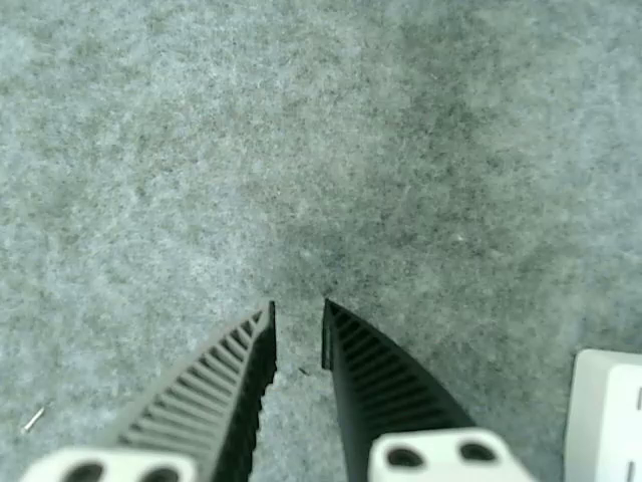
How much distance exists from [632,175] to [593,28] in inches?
2.01

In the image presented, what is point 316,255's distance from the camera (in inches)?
5.80

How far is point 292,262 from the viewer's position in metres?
0.147

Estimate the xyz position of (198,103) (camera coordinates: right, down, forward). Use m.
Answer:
(-0.039, -0.044, 0.147)

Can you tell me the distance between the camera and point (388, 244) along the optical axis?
148mm

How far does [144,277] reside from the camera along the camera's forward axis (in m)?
0.145

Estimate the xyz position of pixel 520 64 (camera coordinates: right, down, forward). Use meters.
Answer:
(0.067, -0.058, 0.151)

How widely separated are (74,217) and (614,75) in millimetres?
183

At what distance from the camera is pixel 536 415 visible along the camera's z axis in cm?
15.0

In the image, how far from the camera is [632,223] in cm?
15.2

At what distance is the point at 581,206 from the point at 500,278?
0.119 ft

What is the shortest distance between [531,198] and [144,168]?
0.126 meters

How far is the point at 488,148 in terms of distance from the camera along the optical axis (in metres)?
0.150

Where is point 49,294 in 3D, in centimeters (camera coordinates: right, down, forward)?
(-8.5, 1.7, 14.4)

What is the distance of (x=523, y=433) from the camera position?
0.490 feet

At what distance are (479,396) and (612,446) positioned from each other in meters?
0.038

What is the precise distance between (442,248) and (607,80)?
0.260ft

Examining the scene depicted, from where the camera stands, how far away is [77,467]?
0.068 metres
